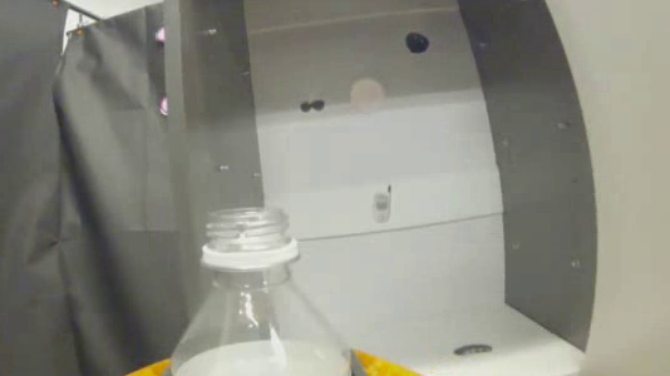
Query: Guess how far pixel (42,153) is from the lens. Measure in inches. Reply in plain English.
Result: Pixel (42,153) sits 36.9 inches from the camera.
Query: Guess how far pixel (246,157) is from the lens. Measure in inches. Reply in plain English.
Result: Pixel (246,157) sits 20.9 inches from the camera.
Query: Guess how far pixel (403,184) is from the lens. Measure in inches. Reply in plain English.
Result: Pixel (403,184) sits 24.8 inches from the camera.
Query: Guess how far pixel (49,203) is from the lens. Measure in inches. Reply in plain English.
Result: Pixel (49,203) sits 36.8 inches from the camera.
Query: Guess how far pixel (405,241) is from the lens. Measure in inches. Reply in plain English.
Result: Pixel (405,241) sits 24.8 inches from the camera.
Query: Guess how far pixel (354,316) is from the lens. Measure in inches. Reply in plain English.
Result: Pixel (354,316) sits 24.7 inches from the camera.
